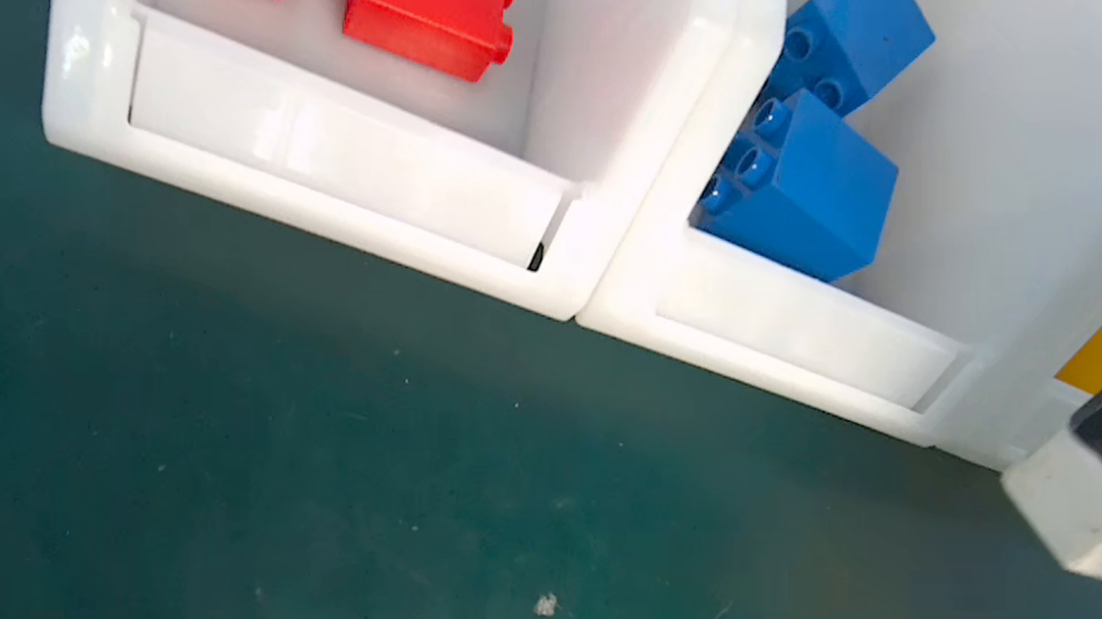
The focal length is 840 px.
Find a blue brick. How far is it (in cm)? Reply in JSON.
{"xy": [856, 34], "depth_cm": 24.1}
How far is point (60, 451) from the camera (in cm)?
18.1
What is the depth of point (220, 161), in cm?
17.2
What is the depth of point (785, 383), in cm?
22.5
